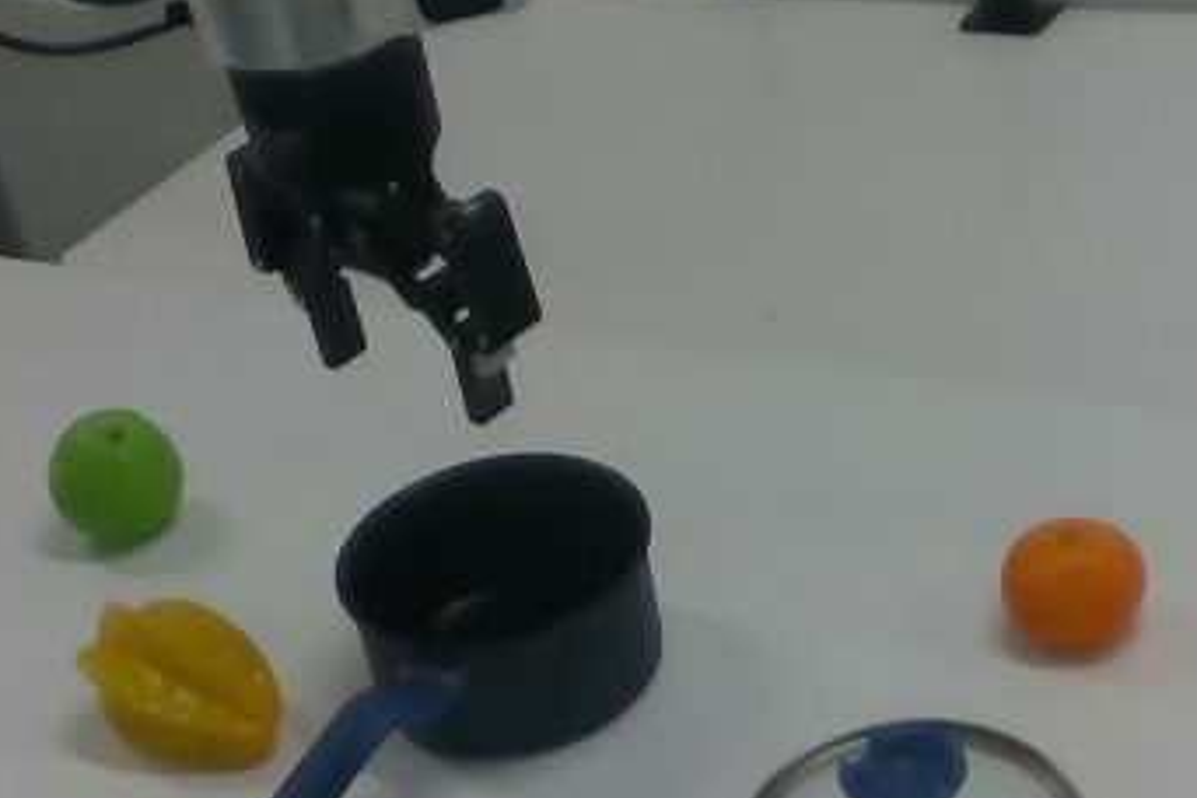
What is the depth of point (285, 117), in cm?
79.9
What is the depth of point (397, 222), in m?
0.833
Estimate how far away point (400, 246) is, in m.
0.841
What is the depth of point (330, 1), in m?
0.767
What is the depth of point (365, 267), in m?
0.867
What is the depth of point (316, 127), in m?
0.799
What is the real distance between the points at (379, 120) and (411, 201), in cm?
3.6
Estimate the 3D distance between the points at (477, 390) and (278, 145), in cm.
12.9
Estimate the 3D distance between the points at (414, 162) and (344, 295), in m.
0.119
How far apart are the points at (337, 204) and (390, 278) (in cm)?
3.8
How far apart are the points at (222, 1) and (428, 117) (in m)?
0.095
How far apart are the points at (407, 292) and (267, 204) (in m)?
0.094
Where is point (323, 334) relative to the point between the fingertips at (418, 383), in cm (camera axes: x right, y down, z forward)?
-4.2, -2.2, 0.9
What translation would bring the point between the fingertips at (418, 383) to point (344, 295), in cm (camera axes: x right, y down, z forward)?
-3.4, -3.9, 1.2
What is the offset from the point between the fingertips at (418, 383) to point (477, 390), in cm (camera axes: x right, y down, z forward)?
3.0, 0.4, -4.3
